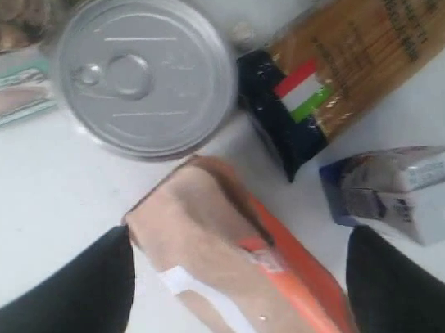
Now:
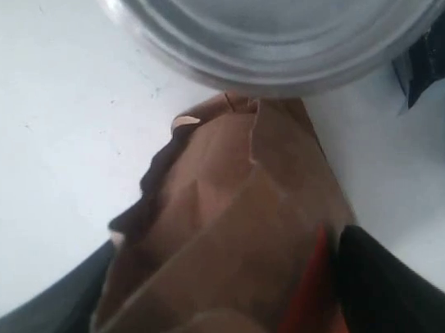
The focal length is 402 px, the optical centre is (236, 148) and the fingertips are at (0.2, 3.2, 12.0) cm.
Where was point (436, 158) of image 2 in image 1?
[322, 216]
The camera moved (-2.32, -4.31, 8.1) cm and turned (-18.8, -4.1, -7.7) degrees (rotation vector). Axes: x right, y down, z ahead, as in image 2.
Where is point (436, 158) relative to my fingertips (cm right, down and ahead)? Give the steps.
In image 1: (322, 216)
Lens distortion: small
With the camera's turn undone = (322, 216) rotated by (18.8, 4.1, 7.7) degrees = (351, 96)
Parallax in x = 351 - 436 = -85 px
Pixels from centre = 351 - 236 = 115 px
Depth = (focal length * move right - pixels from centre * move ahead) / parallax = (402 * (-2.32) - 115 * 8.1) / (-85) = (-932.64 - 931.5) / (-85) = -1864.14 / (-85) = 21.9 cm
Right of the camera ≈ 10.7 cm
Down from the camera ≈ 0.5 cm
From the fingertips = (right, down, depth) - fingertips = (10.7, 0.5, 21.9) - (0.2, 3.2, 12.0) = (10.5, -2.7, 9.9) cm
Between the fingers? no
